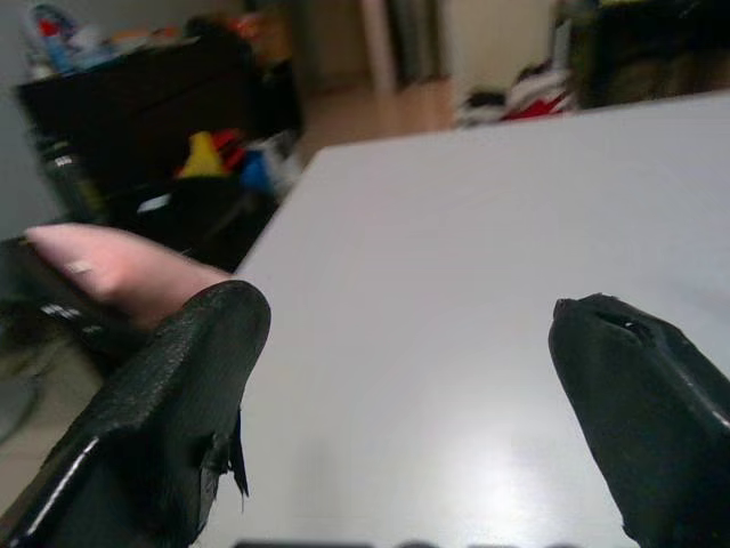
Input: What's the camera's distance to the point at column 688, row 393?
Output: Its depth is about 6.4 cm.
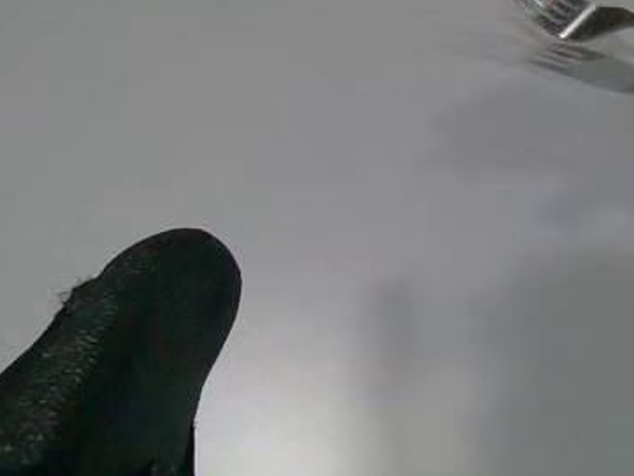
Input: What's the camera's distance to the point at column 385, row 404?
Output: Its depth is about 21.0 cm.
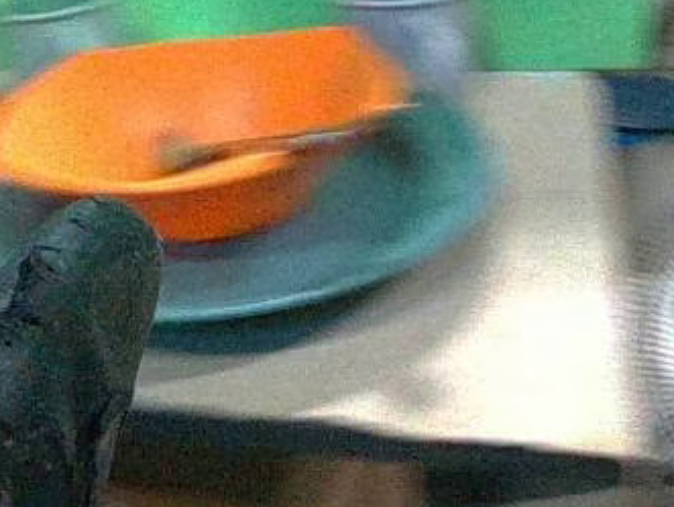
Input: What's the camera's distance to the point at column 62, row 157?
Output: Its depth is about 38.4 cm.
